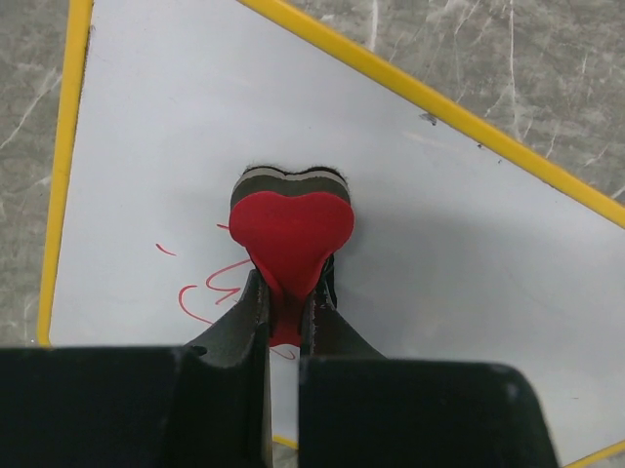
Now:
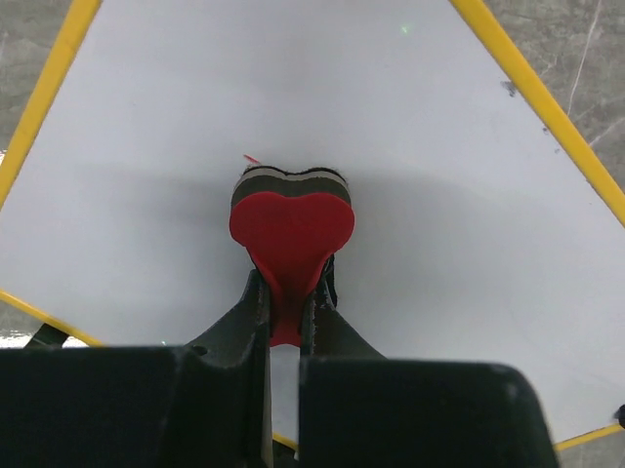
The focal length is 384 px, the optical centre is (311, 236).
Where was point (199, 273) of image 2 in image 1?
hidden
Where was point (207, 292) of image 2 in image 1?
hidden
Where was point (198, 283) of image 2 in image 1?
hidden
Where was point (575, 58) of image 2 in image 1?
out of view
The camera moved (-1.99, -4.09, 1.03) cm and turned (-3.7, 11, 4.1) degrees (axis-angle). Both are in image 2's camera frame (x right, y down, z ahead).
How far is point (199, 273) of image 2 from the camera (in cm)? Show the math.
Same point in image 1: hidden, so can't triangulate
Depth ≈ 15.8 cm
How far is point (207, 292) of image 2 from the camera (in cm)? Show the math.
Same point in image 1: hidden, so can't triangulate
Depth ≈ 16.4 cm
